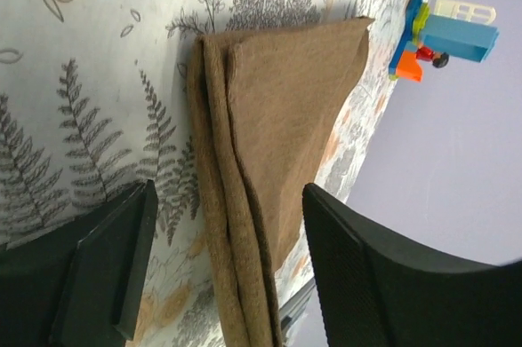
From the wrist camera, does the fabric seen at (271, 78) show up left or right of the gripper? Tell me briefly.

To grasp the fabric seen at (271, 78), the jaws have to slide right.

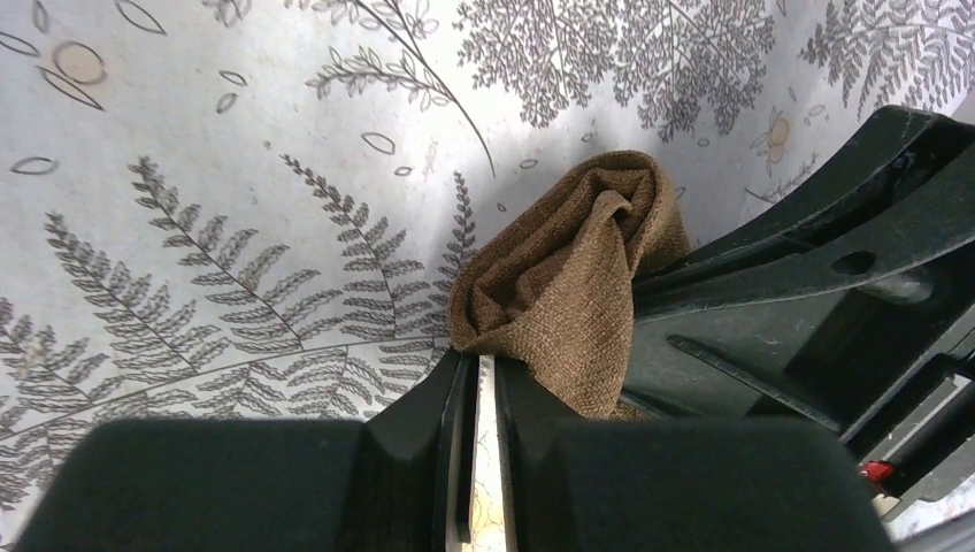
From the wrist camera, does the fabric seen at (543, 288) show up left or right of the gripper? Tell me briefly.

To grasp the fabric seen at (543, 288), the jaws have to slide right.

